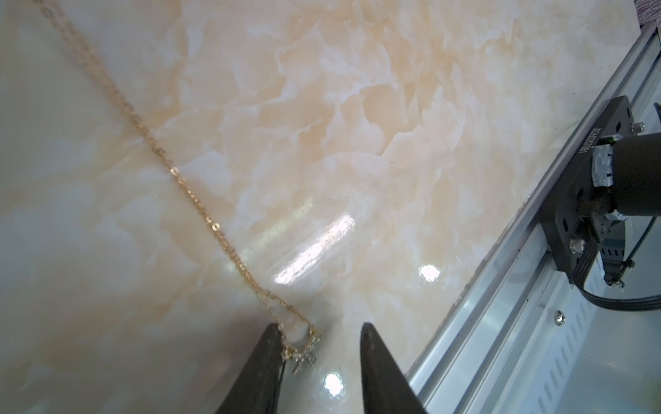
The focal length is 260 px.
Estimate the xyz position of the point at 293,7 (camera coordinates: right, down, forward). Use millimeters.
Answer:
(-16, -78, 103)

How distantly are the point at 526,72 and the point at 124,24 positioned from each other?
24.6 cm

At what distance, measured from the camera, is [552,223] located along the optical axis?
0.640ft

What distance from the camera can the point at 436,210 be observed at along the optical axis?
145mm

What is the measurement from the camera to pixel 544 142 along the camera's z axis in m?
0.20

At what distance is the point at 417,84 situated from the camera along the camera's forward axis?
0.14 meters

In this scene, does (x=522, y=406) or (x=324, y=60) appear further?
(x=522, y=406)

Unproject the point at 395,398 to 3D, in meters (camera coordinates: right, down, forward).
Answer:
(0.016, 0.043, 0.065)

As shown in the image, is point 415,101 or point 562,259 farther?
point 562,259

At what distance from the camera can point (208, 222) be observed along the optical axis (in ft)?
0.29

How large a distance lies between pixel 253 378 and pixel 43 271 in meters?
0.06

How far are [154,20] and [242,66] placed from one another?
30 mm

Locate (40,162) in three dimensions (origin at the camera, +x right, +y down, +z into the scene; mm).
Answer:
(-81, -11, 68)

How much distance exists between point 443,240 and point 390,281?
0.137 feet

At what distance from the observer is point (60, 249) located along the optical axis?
70 millimetres

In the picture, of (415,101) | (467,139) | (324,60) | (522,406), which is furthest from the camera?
(522,406)

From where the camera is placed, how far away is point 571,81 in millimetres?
230

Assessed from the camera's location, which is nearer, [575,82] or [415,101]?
[415,101]

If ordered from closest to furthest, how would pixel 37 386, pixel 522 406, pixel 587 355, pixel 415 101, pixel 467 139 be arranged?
pixel 37 386, pixel 415 101, pixel 467 139, pixel 522 406, pixel 587 355

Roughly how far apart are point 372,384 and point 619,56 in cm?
42.3

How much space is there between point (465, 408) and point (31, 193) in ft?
0.70

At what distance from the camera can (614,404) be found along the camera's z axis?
0.26 metres

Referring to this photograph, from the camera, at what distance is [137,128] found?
0.257 feet
